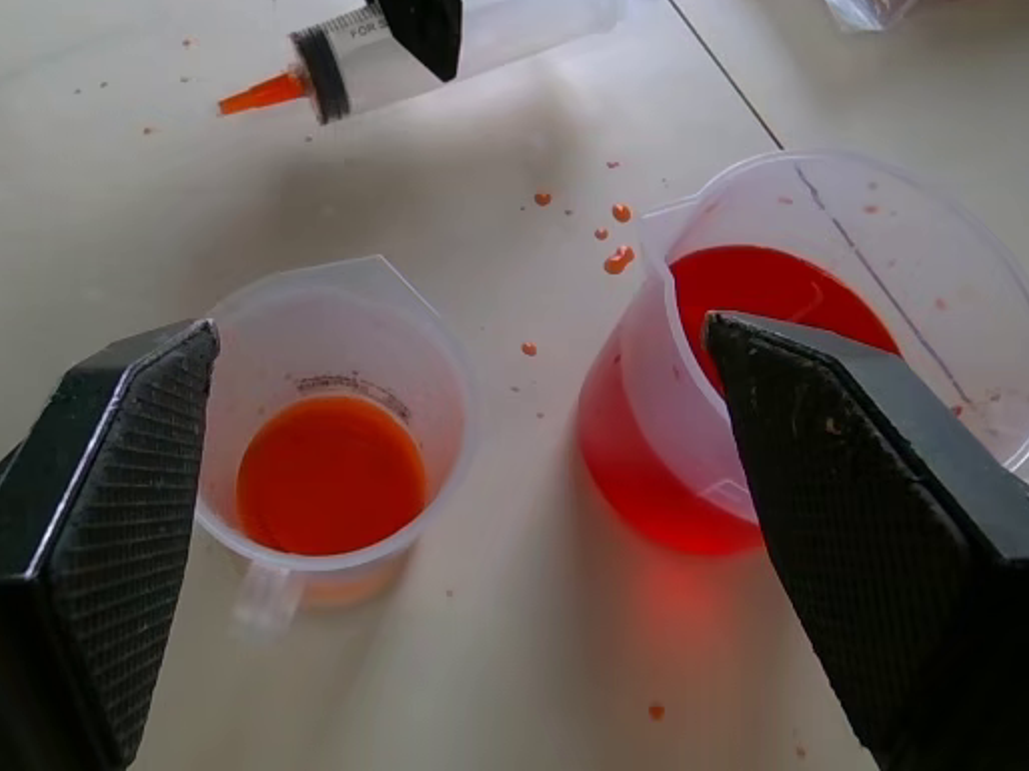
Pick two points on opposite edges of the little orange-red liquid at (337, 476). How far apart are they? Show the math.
Physical span ≈ 5.9 cm
Edges: (239, 476), (423, 476)
Span in pixels = 423 - 239 = 184 px
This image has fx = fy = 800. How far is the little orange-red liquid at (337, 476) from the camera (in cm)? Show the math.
Distance from the camera = focal length · physical span / span in pixels = 800 · 5.9 / 184 = 25.7 cm
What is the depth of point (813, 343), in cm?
8.2
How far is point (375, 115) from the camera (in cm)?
33.4
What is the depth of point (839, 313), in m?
0.233
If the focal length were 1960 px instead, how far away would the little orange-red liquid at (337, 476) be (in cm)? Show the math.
Distance from the camera = focal length · physical span / span in pixels = 1960 · 5.9 / 184 = 62.8 cm
